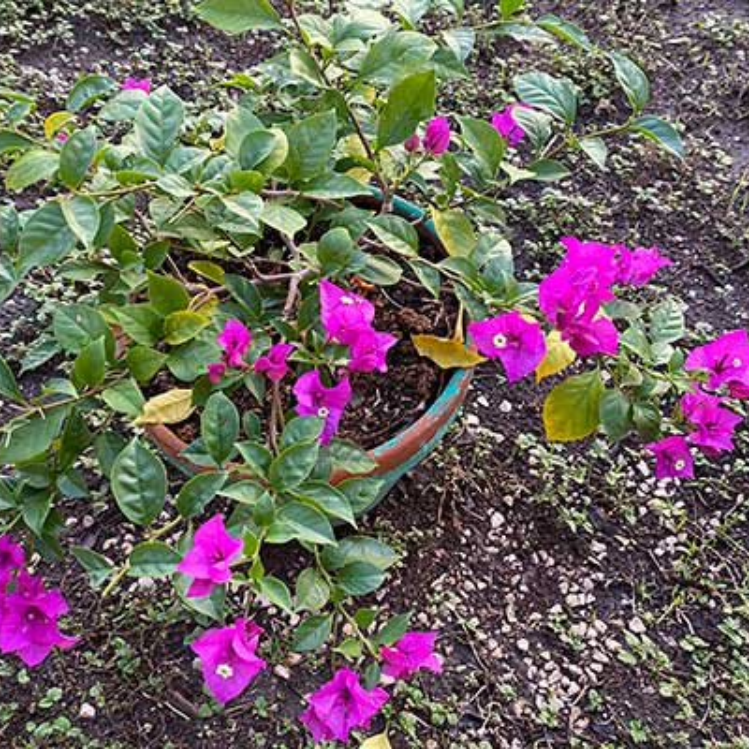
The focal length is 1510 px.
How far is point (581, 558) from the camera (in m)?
1.52
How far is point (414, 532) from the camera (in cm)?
149.5
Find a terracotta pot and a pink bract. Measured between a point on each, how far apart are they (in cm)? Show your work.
Terracotta pot: at (390, 450), depth: about 129.4 cm
Pink bract: at (32, 620), depth: about 116.5 cm
Offset in the image plane: about 30.7 cm
Depth offset = 129.4 - 116.5 = 12.9 cm
Total distance = sqrt(offset in the image plane^2 + depth offset^2) = sqrt(30.7^2 + 12.9^2) = 33.3 cm
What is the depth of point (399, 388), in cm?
140.2
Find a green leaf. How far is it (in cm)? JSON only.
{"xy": [139, 484], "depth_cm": 112.0}
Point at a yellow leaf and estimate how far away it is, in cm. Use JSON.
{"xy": [446, 352], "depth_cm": 128.6}
